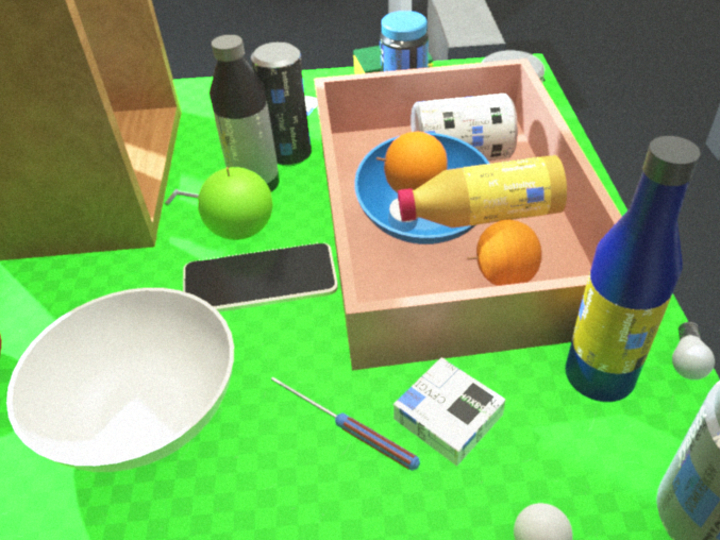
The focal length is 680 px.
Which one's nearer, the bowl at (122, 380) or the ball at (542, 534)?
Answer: The ball
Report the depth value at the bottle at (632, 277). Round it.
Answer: Approximately 0.46m
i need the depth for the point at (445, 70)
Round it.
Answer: Approximately 0.81m
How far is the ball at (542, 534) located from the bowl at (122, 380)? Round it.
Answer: Approximately 0.37m
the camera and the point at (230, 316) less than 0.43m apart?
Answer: No
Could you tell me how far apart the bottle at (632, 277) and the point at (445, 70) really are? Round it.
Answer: Approximately 0.44m
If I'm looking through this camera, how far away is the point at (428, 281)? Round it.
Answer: Approximately 0.66m
